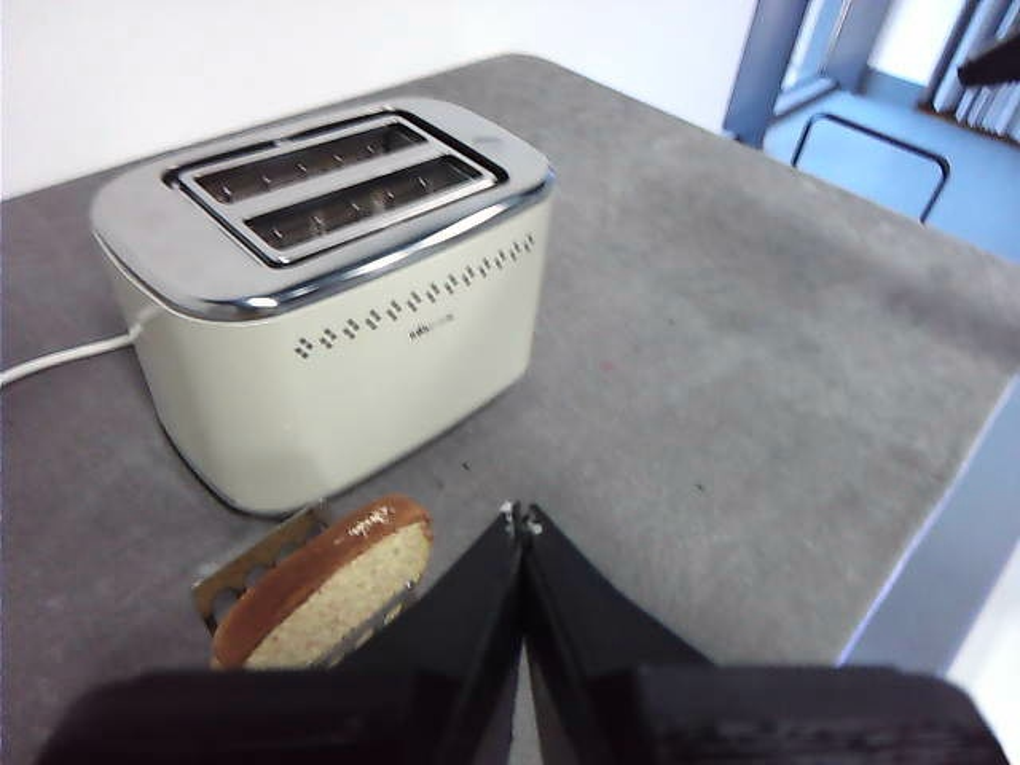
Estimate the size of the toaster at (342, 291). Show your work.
True size ~ 24.9 cm
Endpoints: (141, 362), (547, 220)
Size in pixels = sqrt((547 - 141)**2 + (362 - 220)**2) = 430 px
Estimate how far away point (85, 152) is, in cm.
71.4
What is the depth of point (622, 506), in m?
0.489
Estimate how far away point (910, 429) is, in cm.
57.2
